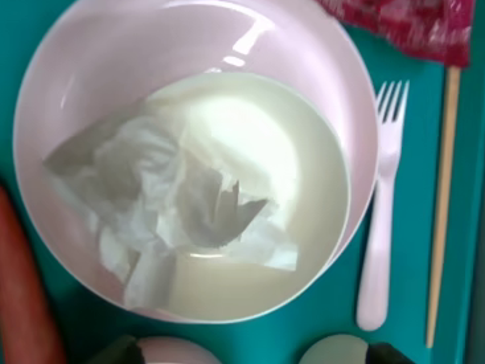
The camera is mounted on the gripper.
Question: If this picture were projected onto a screen, which side would the white plastic fork at <373, 302> be on for the audience in front: right or left?
Answer: right

Question: A card covers exactly one half of the image, left or right. Which half must it be if the white plastic fork at <373, 302> is showing?
Answer: left

Question: From the camera's own point of view, is the thin wooden stick at <452, 88> toward its left or right?
Answer: right

